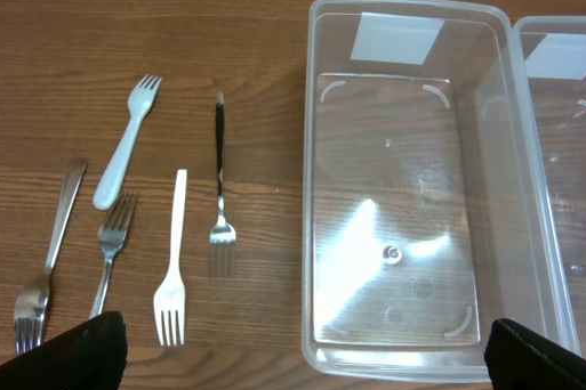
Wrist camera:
What is the Euclidean distance from the gripper fingertips to the white plastic utensil at x=143, y=94?
(A) 0.38m
(B) 0.68m
(A) 0.38m
